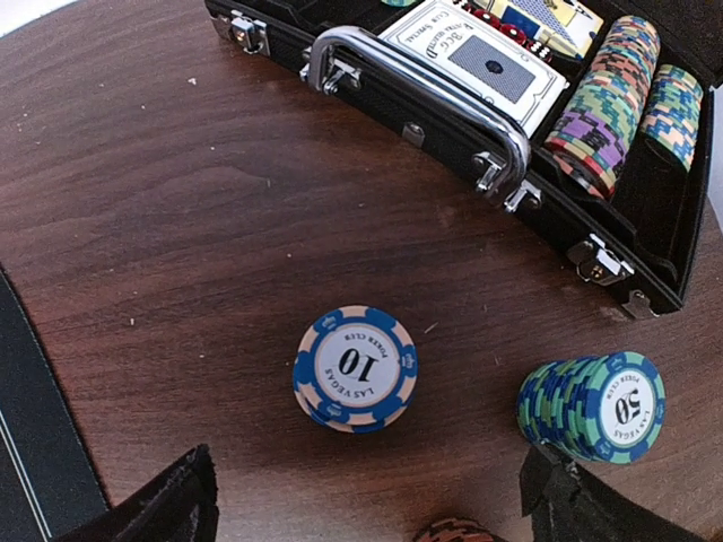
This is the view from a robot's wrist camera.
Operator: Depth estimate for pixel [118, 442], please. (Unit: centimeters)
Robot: It's 13.0 centimeters away.
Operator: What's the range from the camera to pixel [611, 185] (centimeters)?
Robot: Somewhere near 14.2 centimeters.
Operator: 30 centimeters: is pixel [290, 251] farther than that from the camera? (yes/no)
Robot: No.
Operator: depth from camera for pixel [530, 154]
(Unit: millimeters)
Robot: I'd say 126 millimeters.
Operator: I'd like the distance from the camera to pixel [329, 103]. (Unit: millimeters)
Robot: Approximately 184 millimeters.
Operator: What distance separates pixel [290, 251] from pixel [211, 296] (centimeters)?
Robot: Estimated: 3.9 centimeters.
